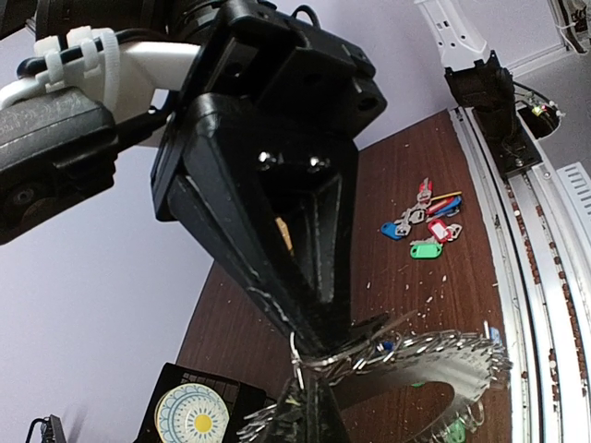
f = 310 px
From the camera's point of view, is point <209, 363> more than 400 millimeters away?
yes
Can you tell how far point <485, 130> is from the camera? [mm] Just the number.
417
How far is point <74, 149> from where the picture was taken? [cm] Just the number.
6.2
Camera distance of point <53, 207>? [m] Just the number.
0.076
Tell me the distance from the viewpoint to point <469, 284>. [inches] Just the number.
13.1
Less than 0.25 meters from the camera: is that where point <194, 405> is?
no
